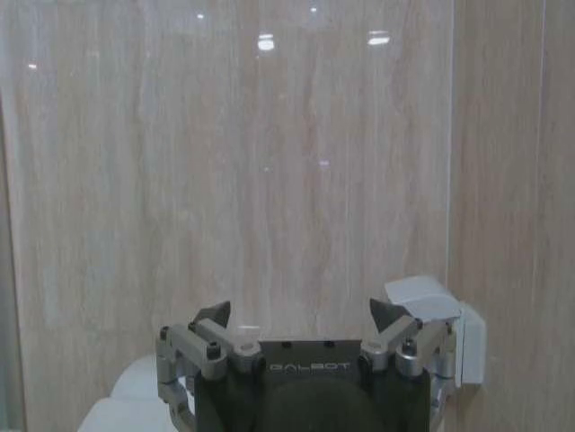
The camera sees the spot at pixel [4, 100] at a depth of 0.722 metres.
The camera sees the white wall box at [426, 298] at a depth of 0.513 metres.
The spot at pixel [281, 247] appears at a camera distance of 0.669 metres.
Relative to the camera, the spot at pixel [517, 119] sits at a depth of 0.412 metres.
